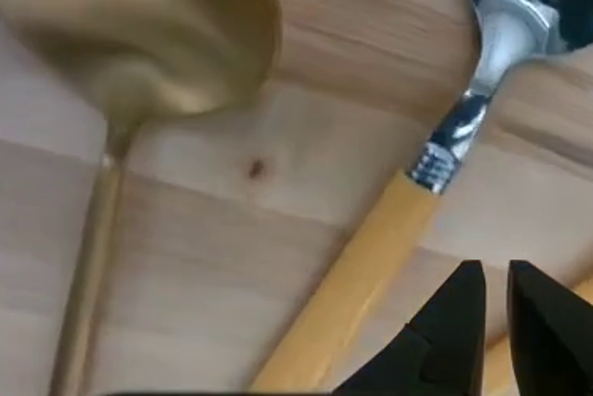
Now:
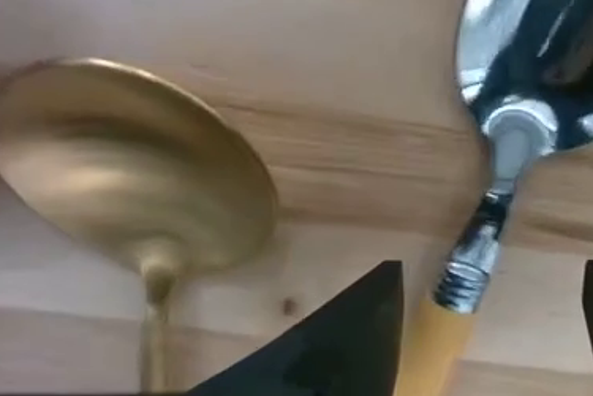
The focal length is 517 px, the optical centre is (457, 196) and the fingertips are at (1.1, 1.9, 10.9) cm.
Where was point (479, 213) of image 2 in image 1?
[460, 104]
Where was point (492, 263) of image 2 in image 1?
[464, 152]
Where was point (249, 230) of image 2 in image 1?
[240, 73]
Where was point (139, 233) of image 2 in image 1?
[116, 60]
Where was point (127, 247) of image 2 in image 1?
[97, 76]
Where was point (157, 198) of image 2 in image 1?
[147, 18]
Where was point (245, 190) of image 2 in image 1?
[248, 23]
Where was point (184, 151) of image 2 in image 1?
out of view
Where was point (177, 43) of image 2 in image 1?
out of view
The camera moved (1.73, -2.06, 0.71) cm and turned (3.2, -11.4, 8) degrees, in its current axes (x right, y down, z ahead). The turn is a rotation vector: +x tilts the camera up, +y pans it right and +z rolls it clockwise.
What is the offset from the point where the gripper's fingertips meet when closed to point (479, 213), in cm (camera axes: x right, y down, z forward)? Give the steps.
Match in image 1: (460, 104)
Lens distortion: small
Corrected for the turn = (460, 104) rotated by (-3.2, 11.4, -8) degrees = (552, 125)
Disparity in y = 125 - 213 = -88 px
Pixels from centre = 125 - 196 = -71 px
Depth = (focal length * move down - pixels from centre * move ahead) / disparity = (517 * (-2.06) - (-71) * 0.71) / (-88) = (-1065.02 - (-50.41)) / (-88) = -1014.61 / (-88) = 11.5 cm
Right of the camera = (x - centre x) * depth / focal length = (479 - 457) * 11.5 / 517 = 0.5 cm
Down from the camera = (y - centre y) * depth / focal length = (213 - 196) * 11.5 / 517 = 0.4 cm
Offset = (right, down, depth) - fingertips = (0.5, 0.4, 11.5) - (1.1, 1.9, 10.9) = (-0.6, -1.5, 0.6) cm
Between the fingers? maybe
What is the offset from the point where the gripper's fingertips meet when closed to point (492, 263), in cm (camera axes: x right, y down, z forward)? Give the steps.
Match in image 1: (464, 152)
Lens distortion: small
Corrected for the turn = (464, 152) rotated by (-3.2, 11.4, -8) degrees = (564, 172)
Disparity in y = 172 - 263 = -91 px
Pixels from centre = 172 - 196 = -24 px
Depth = (focal length * move down - pixels from centre * move ahead) / disparity = (517 * (-2.06) - (-24) * 0.71) / (-91) = (-1065.02 - (-17.04)) / (-91) = -1047.98 / (-91) = 11.5 cm
Right of the camera = (x - centre x) * depth / focal length = (492 - 457) * 11.5 / 517 = 0.8 cm
Down from the camera = (y - centre y) * depth / focal length = (263 - 196) * 11.5 / 517 = 1.5 cm
Offset = (right, down, depth) - fingertips = (0.8, 1.5, 11.5) - (1.1, 1.9, 10.9) = (-0.3, -0.4, 0.6) cm
Between the fingers? maybe
